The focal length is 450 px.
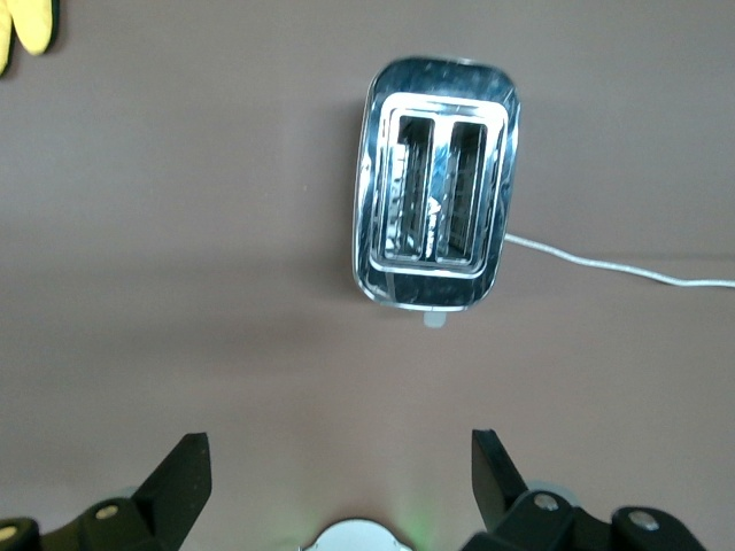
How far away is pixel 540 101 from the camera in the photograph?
0.597 metres

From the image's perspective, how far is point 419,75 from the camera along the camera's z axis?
1.353 feet

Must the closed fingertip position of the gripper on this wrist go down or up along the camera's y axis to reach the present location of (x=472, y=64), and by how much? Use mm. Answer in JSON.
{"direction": "up", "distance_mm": 259}

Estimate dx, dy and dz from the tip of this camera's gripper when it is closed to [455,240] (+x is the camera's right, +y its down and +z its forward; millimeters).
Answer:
(100, -99, 305)

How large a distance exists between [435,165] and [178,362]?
46.9cm

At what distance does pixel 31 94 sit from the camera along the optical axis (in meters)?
0.568

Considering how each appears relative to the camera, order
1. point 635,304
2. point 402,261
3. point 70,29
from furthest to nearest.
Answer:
point 635,304 > point 70,29 > point 402,261

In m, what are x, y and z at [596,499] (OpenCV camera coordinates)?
(0.373, 0.368, 0.727)

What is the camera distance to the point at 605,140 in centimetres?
61.0

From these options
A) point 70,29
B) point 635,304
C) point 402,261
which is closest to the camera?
point 402,261

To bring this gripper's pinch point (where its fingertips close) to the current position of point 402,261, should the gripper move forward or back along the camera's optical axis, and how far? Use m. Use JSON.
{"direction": "forward", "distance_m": 0.287}

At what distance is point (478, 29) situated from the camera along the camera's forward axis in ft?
1.886

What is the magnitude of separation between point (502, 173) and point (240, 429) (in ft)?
1.725

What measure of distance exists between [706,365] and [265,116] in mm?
755

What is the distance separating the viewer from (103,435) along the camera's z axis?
26.25 inches

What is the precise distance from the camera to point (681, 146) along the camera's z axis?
2.020 ft

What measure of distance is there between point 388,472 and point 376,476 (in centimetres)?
2.1

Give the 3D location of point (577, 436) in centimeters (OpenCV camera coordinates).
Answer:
(32.9, 25.4, 70.2)

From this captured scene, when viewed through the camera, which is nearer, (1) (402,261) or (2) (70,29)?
(1) (402,261)

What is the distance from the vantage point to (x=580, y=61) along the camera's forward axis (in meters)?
0.588

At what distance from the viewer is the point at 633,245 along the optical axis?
64.2cm

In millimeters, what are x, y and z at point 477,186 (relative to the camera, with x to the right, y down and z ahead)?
(107, -91, 446)

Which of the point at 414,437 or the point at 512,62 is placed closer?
the point at 512,62

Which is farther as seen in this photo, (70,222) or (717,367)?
(717,367)

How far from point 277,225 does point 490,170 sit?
0.308 m

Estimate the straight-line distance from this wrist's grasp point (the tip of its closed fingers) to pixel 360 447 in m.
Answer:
0.564

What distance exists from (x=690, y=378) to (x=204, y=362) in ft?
2.447
